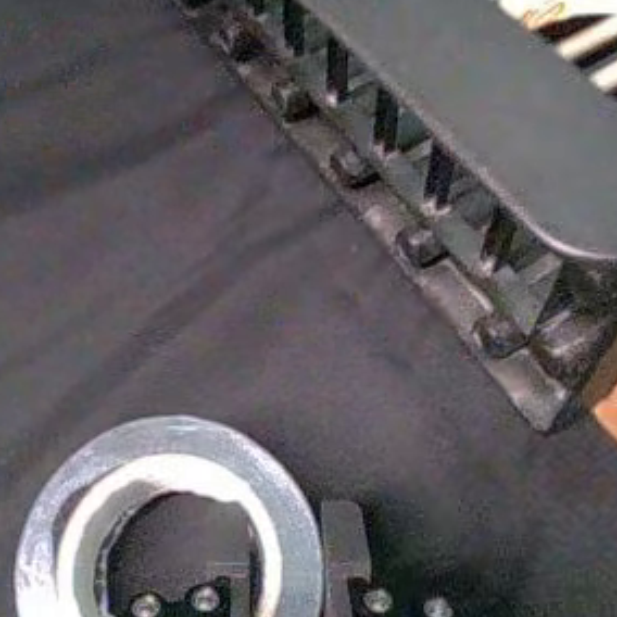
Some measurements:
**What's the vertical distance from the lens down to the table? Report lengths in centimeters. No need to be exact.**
20

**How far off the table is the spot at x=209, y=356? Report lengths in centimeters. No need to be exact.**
0

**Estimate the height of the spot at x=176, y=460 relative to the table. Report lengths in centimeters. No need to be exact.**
2

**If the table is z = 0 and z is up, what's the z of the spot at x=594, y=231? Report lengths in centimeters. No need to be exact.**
9

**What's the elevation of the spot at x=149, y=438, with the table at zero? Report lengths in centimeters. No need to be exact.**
2

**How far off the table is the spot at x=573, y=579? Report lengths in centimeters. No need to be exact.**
0

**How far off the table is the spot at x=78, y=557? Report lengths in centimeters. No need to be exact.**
2

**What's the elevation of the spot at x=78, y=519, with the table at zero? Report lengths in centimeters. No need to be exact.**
2

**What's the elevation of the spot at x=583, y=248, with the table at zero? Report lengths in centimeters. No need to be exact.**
9

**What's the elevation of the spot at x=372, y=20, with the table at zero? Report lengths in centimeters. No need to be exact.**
9

